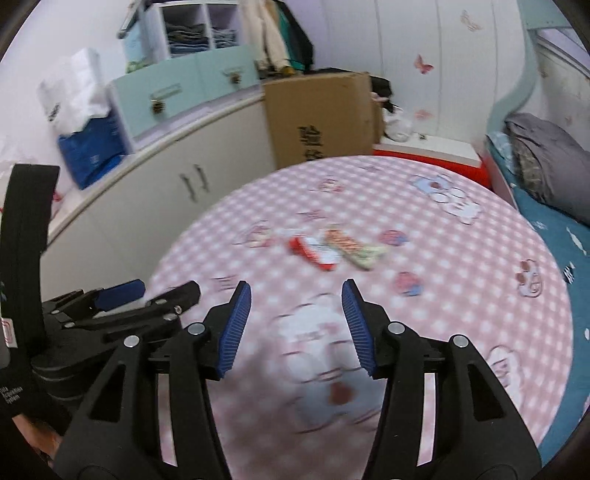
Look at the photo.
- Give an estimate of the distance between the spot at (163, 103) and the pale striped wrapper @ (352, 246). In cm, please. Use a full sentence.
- The estimated distance from the pale striped wrapper @ (352, 246) to the spot at (163, 103) is 81.4 cm.
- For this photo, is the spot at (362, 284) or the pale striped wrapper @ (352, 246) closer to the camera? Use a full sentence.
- Of the two, the spot at (362, 284) and the pale striped wrapper @ (352, 246), the one nearest the camera is the spot at (362, 284).
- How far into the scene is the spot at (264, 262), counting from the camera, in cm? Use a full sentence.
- In this image, the depth of the spot at (264, 262) is roughly 25.9 cm.
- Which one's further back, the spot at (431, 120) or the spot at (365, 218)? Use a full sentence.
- In this photo, of the spot at (431, 120) and the spot at (365, 218), the more distant one is the spot at (431, 120).
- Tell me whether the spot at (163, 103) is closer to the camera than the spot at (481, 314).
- No.
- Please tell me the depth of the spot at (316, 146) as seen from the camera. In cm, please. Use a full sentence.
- The spot at (316, 146) is at a depth of 102.2 cm.
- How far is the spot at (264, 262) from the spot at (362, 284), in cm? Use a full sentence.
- Taking depth into account, the spot at (264, 262) and the spot at (362, 284) are 11.3 cm apart.
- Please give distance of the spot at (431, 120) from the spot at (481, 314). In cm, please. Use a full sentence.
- The real-world distance between the spot at (431, 120) and the spot at (481, 314) is approximately 153.2 cm.
